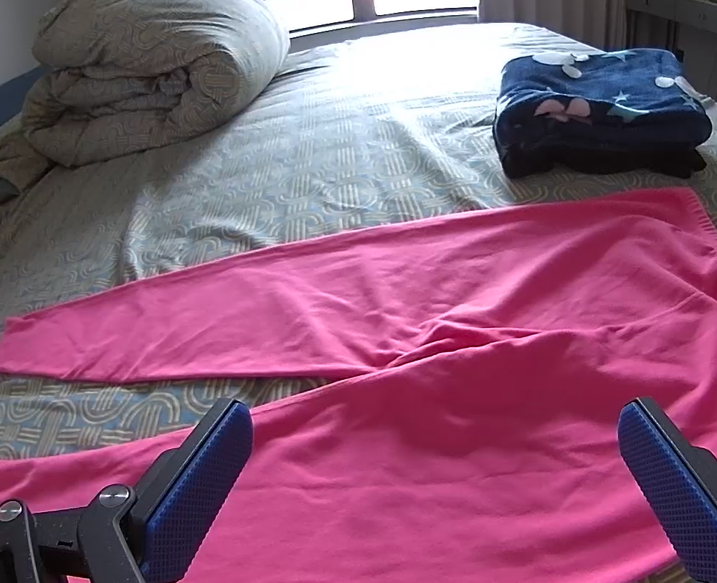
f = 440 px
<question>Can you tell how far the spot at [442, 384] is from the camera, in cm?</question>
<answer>25.6</answer>
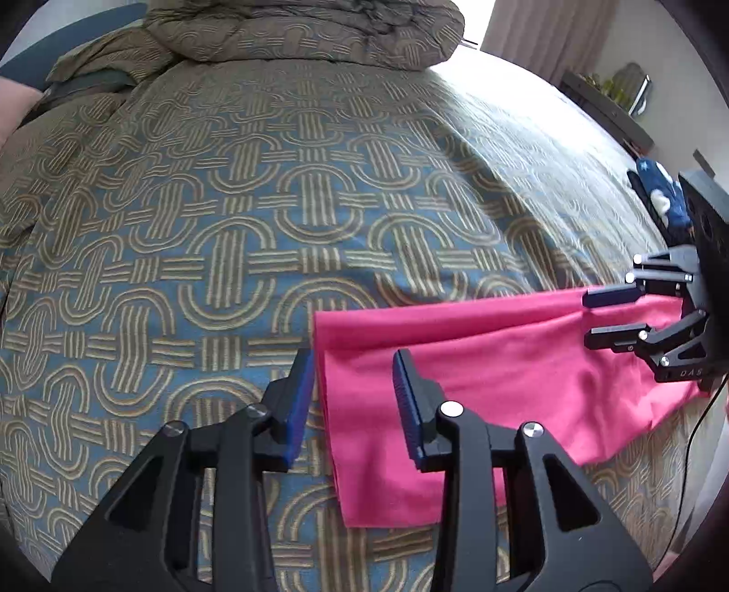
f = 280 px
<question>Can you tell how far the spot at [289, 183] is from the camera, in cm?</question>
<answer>19.6</answer>
